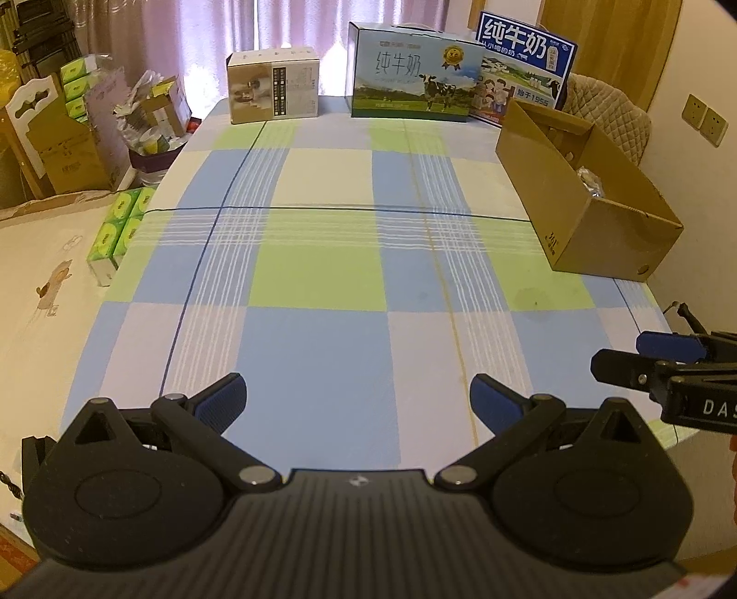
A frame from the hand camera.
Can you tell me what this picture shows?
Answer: A black gripper is held over a table with a pastel checked cover, with several boxes along its far end and right side and more clutter on the floor to the left.
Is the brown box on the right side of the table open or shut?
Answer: It is open at the top.
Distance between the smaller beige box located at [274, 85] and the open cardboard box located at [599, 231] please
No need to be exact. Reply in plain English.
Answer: A string stretched from the smaller beige box located at [274, 85] to the open cardboard box located at [599, 231] would measure 609 millimetres.
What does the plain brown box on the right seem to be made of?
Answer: It looks like cardboard.
